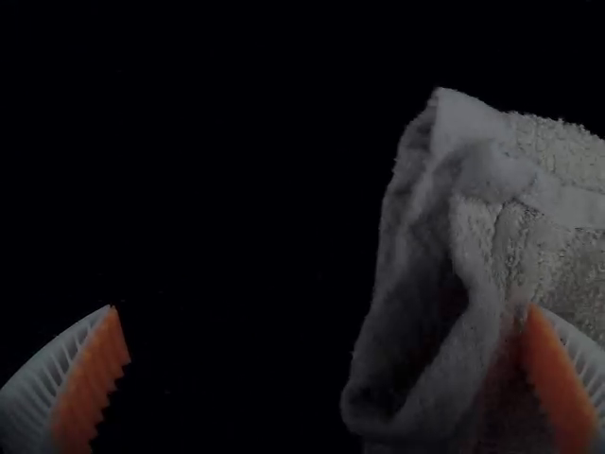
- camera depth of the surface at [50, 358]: 10.6 centimeters.
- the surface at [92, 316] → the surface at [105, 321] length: 0.4 centimeters.
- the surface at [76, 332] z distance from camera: 11.6 centimeters.
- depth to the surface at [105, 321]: 11.4 centimeters.
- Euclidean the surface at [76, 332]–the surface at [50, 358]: 1.2 centimeters.
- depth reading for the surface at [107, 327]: 11.4 centimeters.
